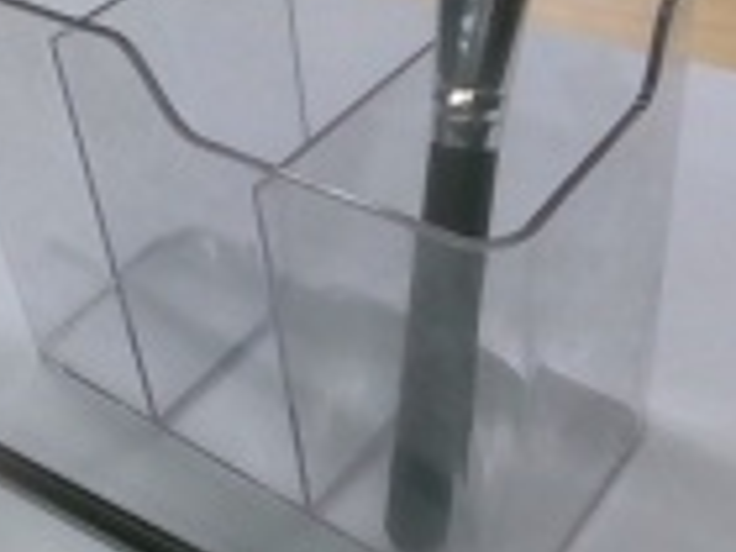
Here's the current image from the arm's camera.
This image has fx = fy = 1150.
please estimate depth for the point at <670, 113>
17.8 cm.

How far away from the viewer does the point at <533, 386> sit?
It's 17.1 cm away.

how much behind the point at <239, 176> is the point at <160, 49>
That's about 3.2 cm.

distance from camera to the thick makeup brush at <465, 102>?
Approximately 18.9 cm.

